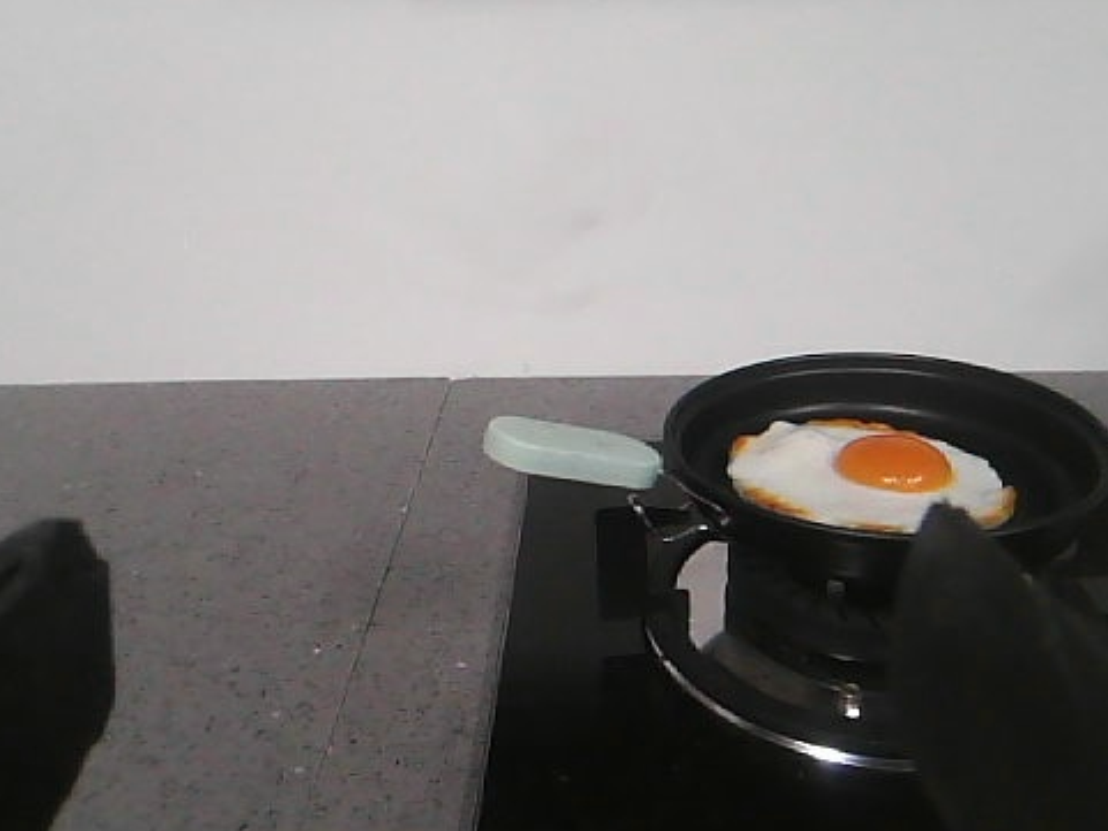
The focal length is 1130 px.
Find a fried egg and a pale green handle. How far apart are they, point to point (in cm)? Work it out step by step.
Fried egg: pixel (848, 473), depth ≈ 44.2 cm
Pale green handle: pixel (530, 447), depth ≈ 38.5 cm
Offset in the image plane ≈ 12.5 cm
Depth offset = 44.2 − 38.5 = 5.7 cm
Straight-line distance = √(offset in the image plane² + depth offset²) = √(12.5² + 5.7²) = 13.7 cm
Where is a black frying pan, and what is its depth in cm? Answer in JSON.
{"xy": [1044, 438], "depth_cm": 46.5}
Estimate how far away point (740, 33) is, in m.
0.64
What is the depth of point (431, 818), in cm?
38.7
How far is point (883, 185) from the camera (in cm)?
67.5
